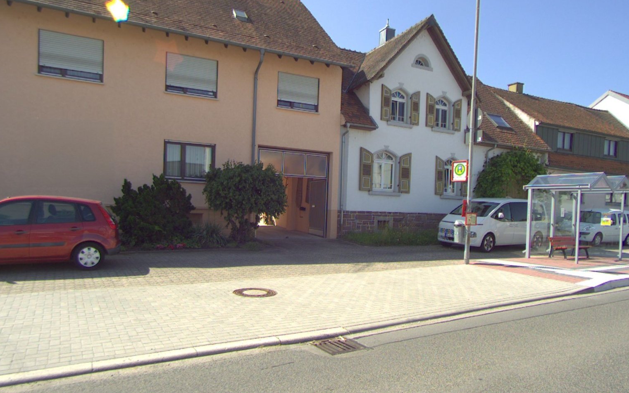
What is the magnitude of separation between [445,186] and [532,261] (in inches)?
312

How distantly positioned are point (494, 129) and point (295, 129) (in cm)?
1132

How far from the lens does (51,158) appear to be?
12.5m

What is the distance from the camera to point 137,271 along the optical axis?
8.25 m

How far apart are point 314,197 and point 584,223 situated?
13565 millimetres

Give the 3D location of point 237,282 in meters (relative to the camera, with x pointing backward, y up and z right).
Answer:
(-7.91, -1.63, -1.54)

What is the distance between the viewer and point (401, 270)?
988 cm

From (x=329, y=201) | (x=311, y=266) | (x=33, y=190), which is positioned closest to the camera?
(x=311, y=266)

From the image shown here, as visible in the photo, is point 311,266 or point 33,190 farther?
point 33,190

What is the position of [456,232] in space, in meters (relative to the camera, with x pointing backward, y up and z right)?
(-11.89, -1.00, 4.09)

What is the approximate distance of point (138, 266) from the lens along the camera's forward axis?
878 centimetres

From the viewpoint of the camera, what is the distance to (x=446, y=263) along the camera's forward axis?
1129cm

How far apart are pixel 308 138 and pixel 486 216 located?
285 inches

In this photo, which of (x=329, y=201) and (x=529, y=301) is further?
(x=329, y=201)

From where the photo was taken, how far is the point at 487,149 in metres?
20.6

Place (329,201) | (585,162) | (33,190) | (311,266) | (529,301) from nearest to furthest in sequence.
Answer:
(529,301)
(311,266)
(33,190)
(329,201)
(585,162)

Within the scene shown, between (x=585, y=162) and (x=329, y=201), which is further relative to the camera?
(x=585, y=162)

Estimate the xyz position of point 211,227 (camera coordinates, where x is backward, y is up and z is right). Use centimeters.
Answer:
(-1254, -92, -322)

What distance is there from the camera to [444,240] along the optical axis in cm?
1645

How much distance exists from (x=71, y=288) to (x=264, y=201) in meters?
6.47

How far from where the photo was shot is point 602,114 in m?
31.8

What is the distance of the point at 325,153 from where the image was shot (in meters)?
16.7

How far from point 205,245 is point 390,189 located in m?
9.10
